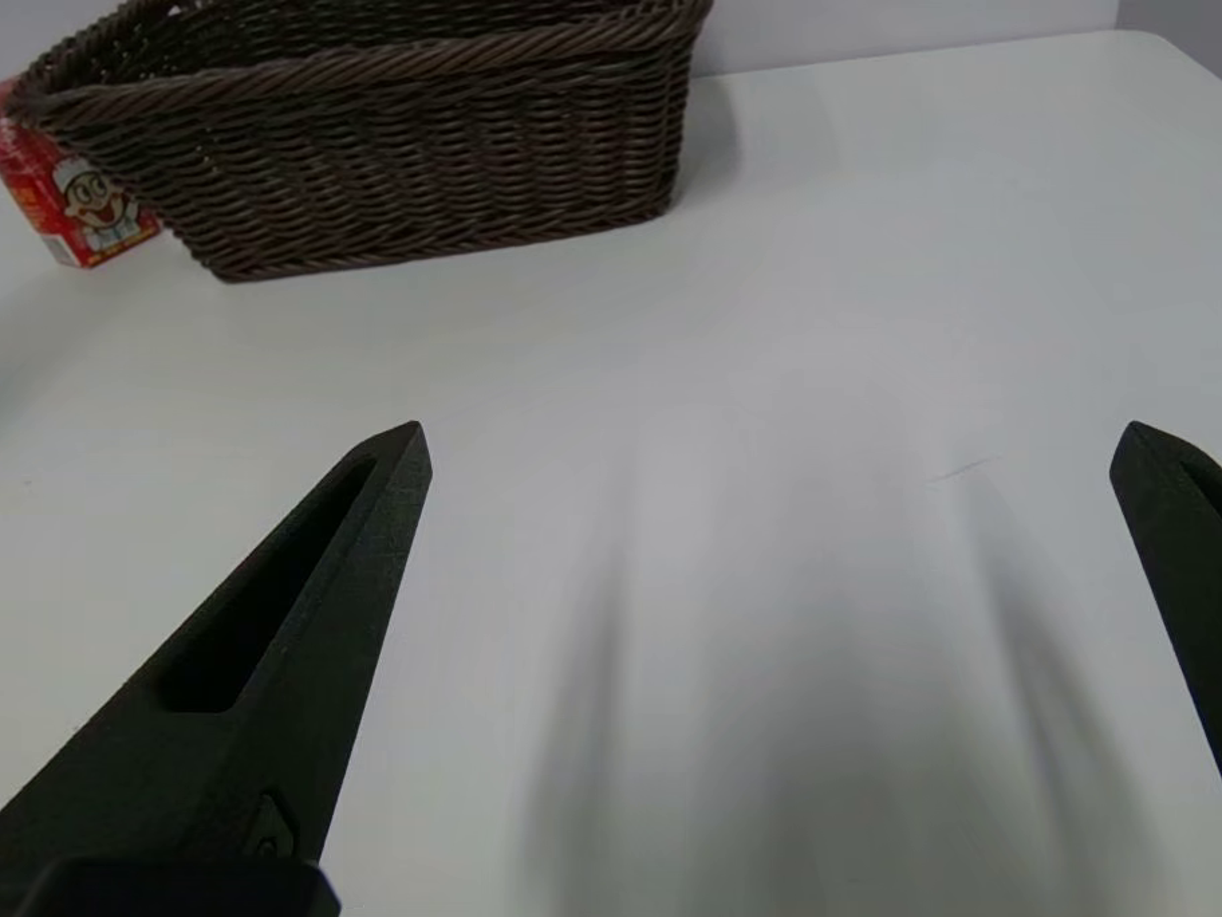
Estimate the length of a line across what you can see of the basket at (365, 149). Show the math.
True size ~ 25.5 cm
Edge pixels: (55, 141), (681, 141)
Size in the image = 681 - 55 = 626 px
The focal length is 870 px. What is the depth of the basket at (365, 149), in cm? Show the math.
Distance from the camera = focal length * true size / size in the image = 870 * 25.5 / 626 = 35.4 cm
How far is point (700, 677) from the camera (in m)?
0.220
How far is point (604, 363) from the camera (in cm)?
33.0
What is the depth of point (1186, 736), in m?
0.195
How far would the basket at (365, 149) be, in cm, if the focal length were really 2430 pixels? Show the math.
Distance from the camera = focal length * true size / size in the image = 2430 * 25.5 / 626 = 99.0 cm
